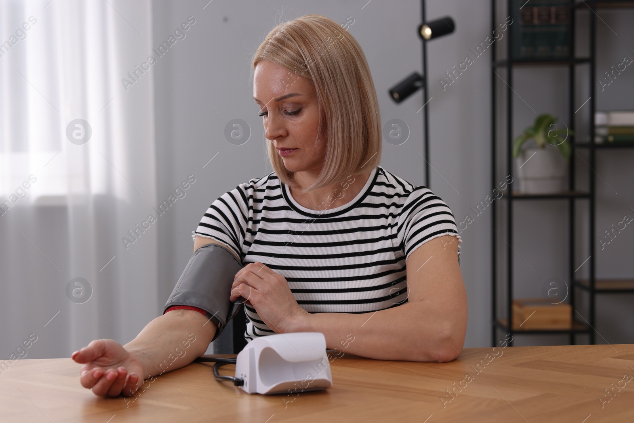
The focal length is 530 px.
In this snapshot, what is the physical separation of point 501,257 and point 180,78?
1.76 meters

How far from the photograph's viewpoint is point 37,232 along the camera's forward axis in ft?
7.41

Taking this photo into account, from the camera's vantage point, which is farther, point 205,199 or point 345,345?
point 205,199

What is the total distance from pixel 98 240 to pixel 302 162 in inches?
57.4

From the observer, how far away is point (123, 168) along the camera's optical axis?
92.4 inches

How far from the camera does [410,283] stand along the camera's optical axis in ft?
3.67

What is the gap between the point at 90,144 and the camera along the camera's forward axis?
2291 mm

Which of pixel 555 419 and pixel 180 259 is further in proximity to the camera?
pixel 180 259

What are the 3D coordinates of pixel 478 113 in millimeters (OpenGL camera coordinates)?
(786, 478, -2592)

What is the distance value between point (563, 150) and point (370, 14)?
1.09 metres

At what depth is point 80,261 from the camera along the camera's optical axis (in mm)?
2262

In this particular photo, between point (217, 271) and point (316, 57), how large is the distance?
0.50m

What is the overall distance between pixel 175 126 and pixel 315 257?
1478 mm

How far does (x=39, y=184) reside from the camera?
225 centimetres

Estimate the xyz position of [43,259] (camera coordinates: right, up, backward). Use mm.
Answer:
(-1158, -201, -2256)

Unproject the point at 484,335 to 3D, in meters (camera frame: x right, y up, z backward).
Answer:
(0.83, -0.61, -2.64)

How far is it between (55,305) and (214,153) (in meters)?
0.95

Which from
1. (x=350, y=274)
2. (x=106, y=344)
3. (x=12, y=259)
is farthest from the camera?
(x=12, y=259)

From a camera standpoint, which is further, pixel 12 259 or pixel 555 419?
pixel 12 259

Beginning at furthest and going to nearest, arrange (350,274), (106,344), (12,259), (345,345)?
1. (12,259)
2. (350,274)
3. (345,345)
4. (106,344)

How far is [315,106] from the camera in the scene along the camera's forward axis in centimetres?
117

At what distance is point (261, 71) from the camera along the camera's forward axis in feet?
3.84

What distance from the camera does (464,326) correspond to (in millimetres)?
1019
